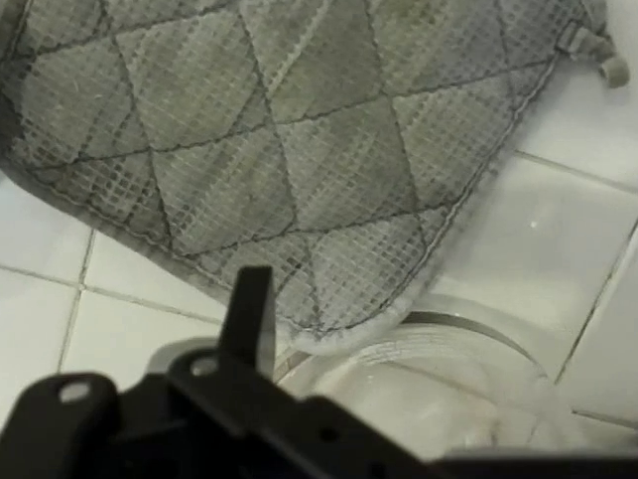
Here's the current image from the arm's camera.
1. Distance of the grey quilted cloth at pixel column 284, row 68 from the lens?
28.1 centimeters.
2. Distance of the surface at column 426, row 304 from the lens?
32.8 centimeters.
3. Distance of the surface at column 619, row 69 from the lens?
28.8 centimeters.
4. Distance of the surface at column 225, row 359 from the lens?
12.0 centimeters.
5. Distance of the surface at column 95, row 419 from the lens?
10.4 centimeters.
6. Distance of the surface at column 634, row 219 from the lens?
31.6 centimeters.
